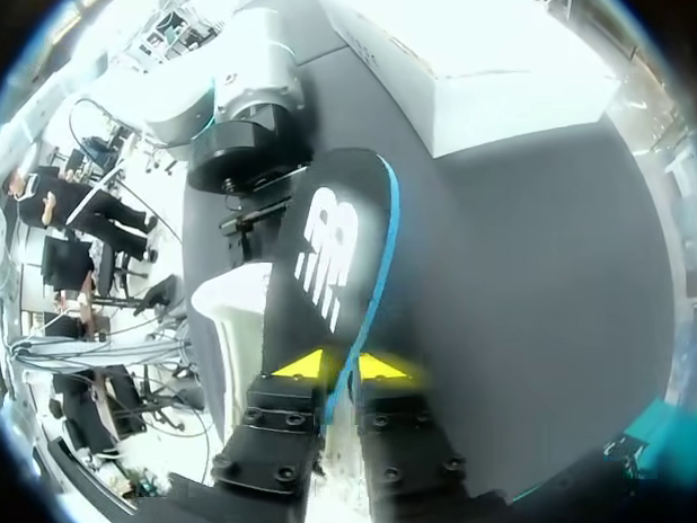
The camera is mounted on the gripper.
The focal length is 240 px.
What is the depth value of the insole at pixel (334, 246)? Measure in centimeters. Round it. Approx. 11 centimeters.
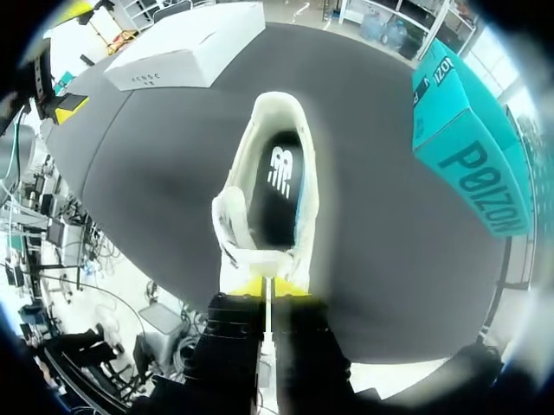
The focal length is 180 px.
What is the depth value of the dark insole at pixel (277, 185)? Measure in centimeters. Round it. Approx. 21 centimeters.
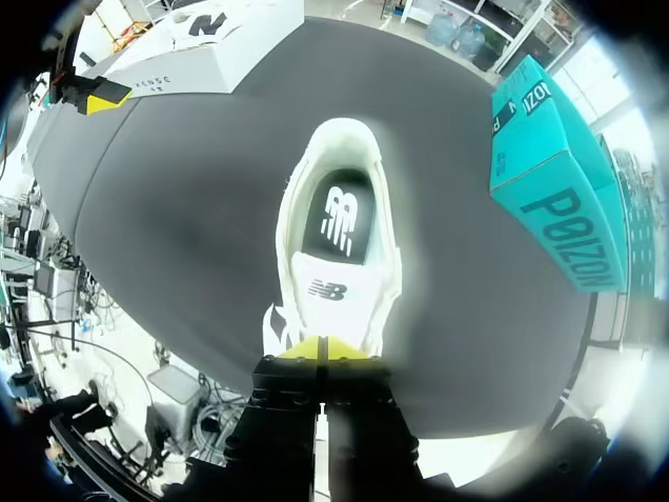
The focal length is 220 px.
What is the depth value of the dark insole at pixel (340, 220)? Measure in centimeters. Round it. Approx. 19 centimeters.
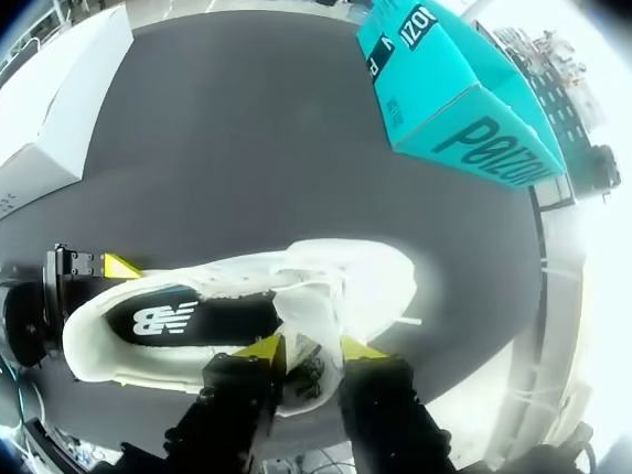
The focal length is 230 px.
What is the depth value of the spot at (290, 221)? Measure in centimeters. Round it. Approx. 23 centimeters.
